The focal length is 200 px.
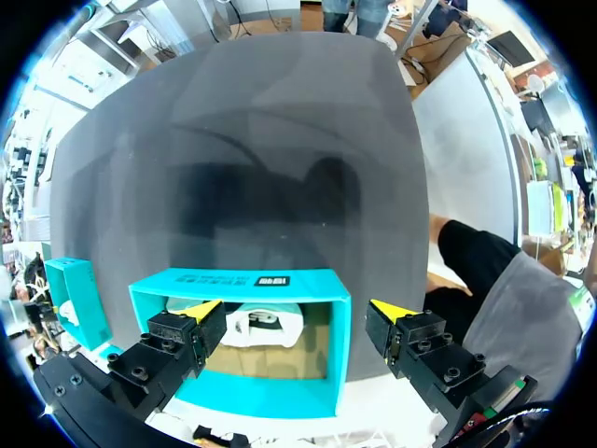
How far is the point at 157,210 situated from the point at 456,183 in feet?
3.855

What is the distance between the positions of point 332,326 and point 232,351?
0.247 metres

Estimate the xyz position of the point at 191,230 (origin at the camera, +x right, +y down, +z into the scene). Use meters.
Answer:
(-0.226, 0.004, 0.380)

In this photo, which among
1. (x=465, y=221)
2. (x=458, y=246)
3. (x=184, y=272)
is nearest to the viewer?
(x=184, y=272)

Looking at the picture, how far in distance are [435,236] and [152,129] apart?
1.056m

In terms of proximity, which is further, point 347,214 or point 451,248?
point 451,248

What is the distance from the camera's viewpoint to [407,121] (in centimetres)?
36.6

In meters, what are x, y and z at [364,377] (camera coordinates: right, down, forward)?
(0.181, 0.403, 0.399)

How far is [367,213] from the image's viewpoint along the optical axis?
377 millimetres

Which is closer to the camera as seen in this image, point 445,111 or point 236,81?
point 236,81

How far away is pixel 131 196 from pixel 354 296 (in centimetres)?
60.1

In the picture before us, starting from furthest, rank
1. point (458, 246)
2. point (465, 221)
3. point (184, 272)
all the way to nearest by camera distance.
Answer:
point (465, 221) → point (458, 246) → point (184, 272)

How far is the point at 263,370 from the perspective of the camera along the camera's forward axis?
0.387 metres

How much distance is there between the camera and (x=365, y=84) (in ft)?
1.185

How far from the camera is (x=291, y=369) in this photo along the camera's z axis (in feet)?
1.270

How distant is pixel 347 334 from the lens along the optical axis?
243mm

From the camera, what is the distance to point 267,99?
365 mm

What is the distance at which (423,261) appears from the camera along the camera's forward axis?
0.383m

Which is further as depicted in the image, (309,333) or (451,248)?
(451,248)

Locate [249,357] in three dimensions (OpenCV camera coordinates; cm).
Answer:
(-11.3, 30.7, 38.7)

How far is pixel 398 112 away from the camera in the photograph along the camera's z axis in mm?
365

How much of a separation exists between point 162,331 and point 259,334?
279 mm

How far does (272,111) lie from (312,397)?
0.638 meters
